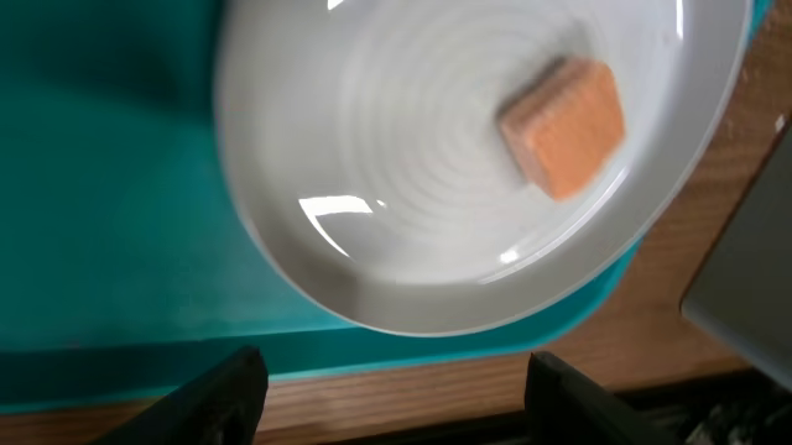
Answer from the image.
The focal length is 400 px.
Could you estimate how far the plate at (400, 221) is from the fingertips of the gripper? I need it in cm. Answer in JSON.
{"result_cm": 7.5}
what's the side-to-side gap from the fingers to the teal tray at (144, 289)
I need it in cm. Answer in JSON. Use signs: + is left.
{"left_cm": 9.3}
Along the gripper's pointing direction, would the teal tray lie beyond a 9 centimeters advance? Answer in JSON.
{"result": false}
